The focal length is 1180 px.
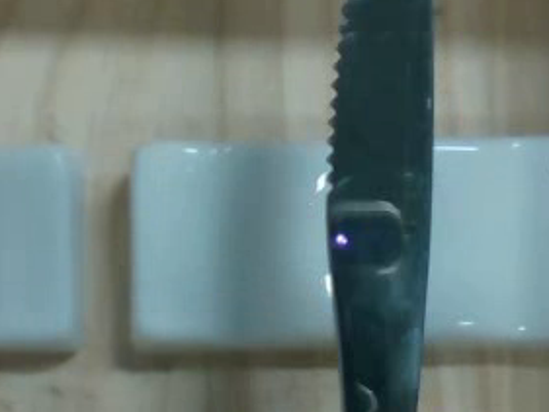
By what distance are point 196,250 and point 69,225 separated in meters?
0.029

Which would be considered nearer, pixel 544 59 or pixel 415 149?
pixel 415 149

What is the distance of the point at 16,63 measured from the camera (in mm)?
284

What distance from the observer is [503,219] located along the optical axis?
26.0 centimetres

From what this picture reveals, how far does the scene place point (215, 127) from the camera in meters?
0.282

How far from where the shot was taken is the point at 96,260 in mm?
271

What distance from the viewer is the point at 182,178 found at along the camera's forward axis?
25.7 centimetres

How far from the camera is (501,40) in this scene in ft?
0.957

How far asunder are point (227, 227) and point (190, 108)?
1.58 inches

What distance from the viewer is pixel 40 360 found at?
264mm

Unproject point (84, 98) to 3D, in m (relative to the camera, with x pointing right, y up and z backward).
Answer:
(-0.045, 0.026, -0.282)

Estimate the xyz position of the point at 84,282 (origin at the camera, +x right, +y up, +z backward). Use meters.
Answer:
(-0.044, -0.017, -0.269)

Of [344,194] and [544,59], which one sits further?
[544,59]

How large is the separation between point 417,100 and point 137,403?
0.373ft

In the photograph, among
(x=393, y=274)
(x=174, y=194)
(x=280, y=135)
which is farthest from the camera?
(x=280, y=135)

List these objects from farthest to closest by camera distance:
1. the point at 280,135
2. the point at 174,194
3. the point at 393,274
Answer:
1. the point at 280,135
2. the point at 174,194
3. the point at 393,274

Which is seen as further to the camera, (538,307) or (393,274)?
(538,307)

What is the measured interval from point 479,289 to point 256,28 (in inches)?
3.31

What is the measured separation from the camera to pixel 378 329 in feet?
0.587

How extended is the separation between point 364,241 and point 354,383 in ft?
0.071

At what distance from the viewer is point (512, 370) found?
0.884 feet

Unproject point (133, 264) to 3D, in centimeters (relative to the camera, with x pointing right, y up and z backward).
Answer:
(-3.1, -1.3, -25.7)
